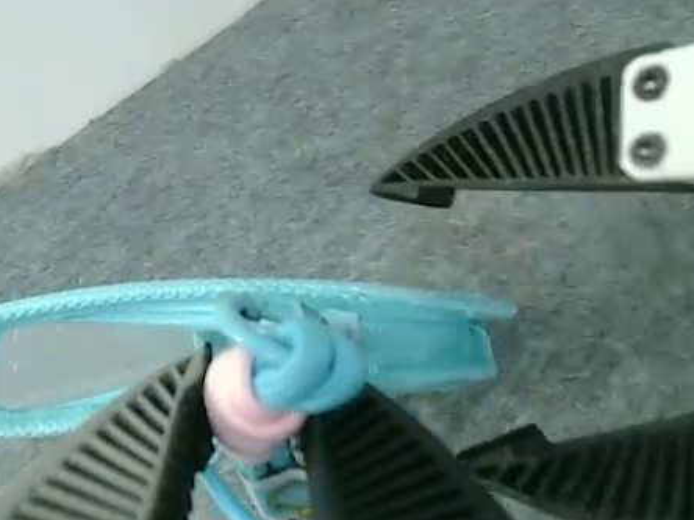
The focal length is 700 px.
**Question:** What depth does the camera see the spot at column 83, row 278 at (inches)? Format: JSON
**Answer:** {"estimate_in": 15}

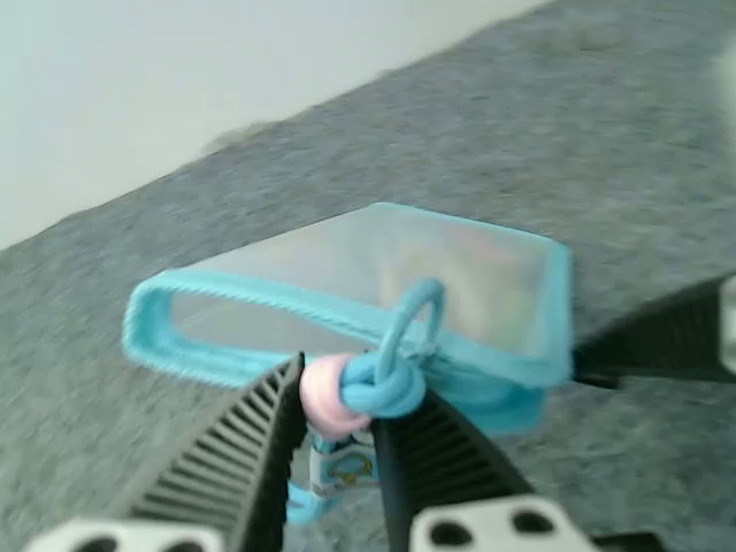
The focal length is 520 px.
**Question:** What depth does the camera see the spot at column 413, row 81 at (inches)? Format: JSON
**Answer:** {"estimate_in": 16}

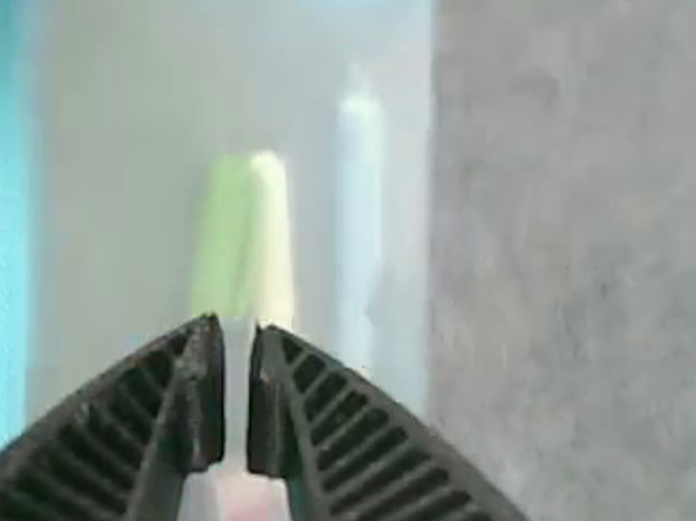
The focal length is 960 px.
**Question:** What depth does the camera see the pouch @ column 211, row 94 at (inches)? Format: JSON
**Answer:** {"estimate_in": 11}

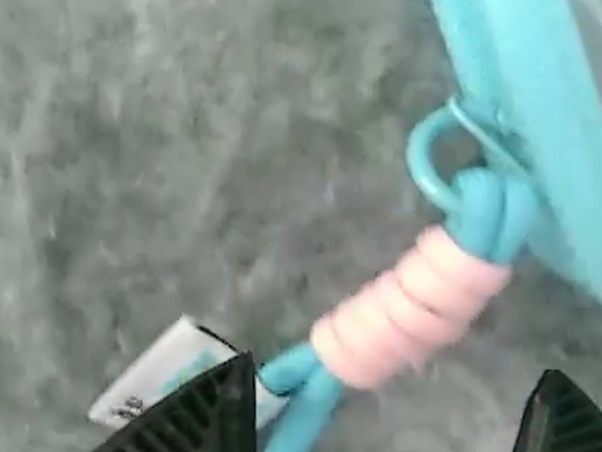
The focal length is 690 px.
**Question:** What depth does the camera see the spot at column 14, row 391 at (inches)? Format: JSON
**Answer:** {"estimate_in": 6}

